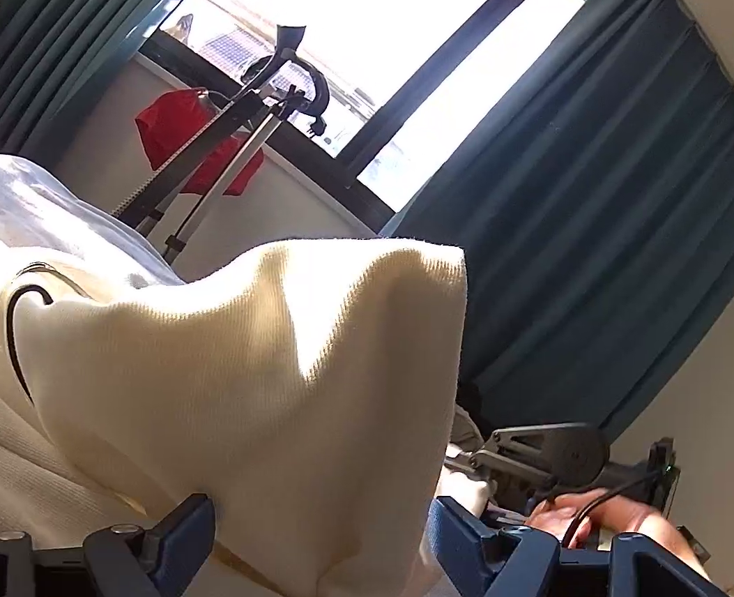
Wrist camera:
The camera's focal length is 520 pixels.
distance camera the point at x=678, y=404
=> It's about 1.86 meters away.
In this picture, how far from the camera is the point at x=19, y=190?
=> Maybe 0.40 meters.
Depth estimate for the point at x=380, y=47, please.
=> Close to 1.64 meters.
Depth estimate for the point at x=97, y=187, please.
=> Looks like 1.40 meters.
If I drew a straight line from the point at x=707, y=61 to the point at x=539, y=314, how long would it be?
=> About 1.34 meters apart.
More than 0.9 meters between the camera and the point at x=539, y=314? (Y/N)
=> Y.
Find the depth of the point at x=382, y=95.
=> Its depth is about 1.69 meters.
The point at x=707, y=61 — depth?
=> Approximately 1.63 meters.
